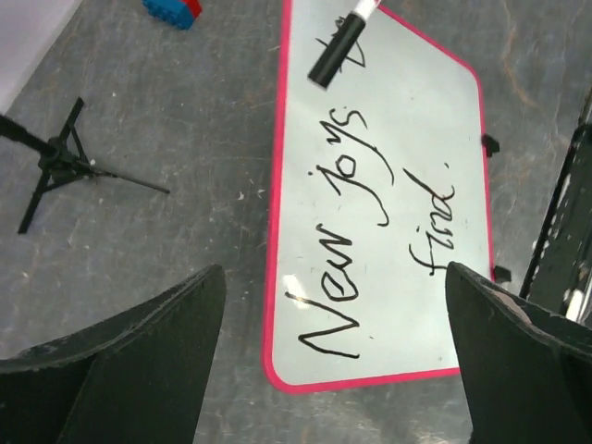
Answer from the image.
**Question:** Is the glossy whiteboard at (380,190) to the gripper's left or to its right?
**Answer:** right

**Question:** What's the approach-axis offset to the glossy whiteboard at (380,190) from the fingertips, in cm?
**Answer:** roughly 16.3 cm

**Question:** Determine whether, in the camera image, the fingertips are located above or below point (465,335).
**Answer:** above

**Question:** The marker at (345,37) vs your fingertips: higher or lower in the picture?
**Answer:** higher

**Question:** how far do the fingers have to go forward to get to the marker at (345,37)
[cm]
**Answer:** roughly 12.3 cm

